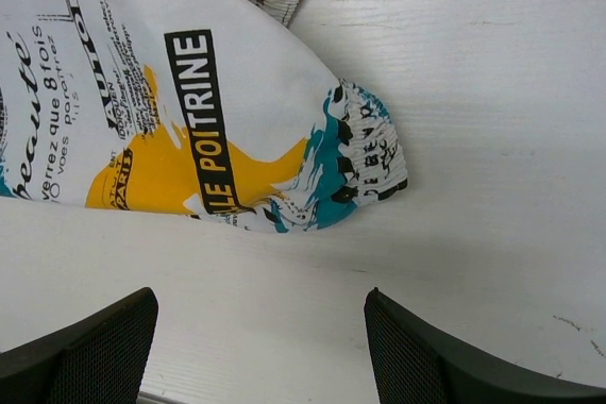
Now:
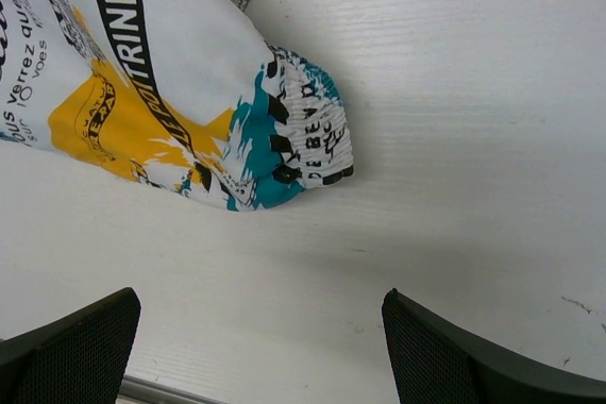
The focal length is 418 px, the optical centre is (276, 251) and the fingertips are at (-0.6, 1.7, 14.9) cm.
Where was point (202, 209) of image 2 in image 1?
[220, 229]
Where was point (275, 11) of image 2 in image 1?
[314, 33]
